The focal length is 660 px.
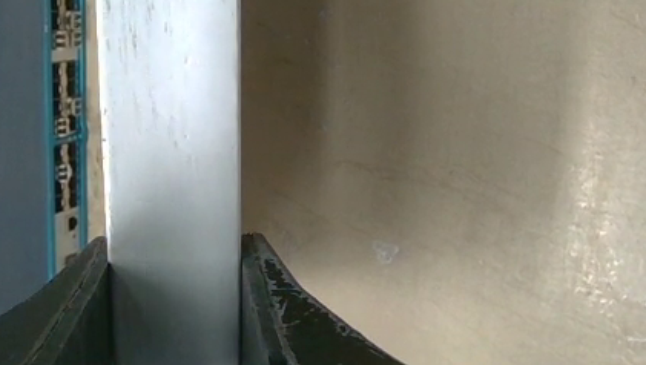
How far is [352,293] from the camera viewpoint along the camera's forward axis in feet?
1.454

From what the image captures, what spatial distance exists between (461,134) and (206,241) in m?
0.284

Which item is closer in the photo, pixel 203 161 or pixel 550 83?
pixel 203 161

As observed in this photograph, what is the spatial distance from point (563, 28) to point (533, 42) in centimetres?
1.6

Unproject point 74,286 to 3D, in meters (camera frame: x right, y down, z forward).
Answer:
(-0.040, 0.017, 0.103)

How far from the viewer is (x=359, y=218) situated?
0.427 metres

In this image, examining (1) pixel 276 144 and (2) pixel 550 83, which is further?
(1) pixel 276 144

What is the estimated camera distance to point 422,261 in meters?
0.415

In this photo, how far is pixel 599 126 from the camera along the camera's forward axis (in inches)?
13.93

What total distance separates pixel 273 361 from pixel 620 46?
311 millimetres

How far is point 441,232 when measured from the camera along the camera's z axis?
1.329 ft

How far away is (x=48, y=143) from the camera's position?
0.487m

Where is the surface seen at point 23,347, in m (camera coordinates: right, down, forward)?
(-0.037, 0.021, 0.079)

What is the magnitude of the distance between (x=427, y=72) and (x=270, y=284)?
0.965ft

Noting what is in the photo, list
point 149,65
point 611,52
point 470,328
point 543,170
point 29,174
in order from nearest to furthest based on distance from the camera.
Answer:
point 149,65 < point 611,52 < point 543,170 < point 470,328 < point 29,174

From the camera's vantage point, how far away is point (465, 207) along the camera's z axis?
39.5cm

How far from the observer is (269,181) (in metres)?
0.452

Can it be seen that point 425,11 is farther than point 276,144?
No

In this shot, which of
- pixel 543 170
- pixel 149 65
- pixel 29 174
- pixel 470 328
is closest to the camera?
pixel 149 65

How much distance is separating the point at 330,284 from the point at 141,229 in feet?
1.105

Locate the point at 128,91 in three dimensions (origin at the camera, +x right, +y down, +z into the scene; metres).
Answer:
(-0.035, -0.016, 0.113)

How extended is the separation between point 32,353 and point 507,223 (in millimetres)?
337

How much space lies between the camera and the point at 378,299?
0.436 metres
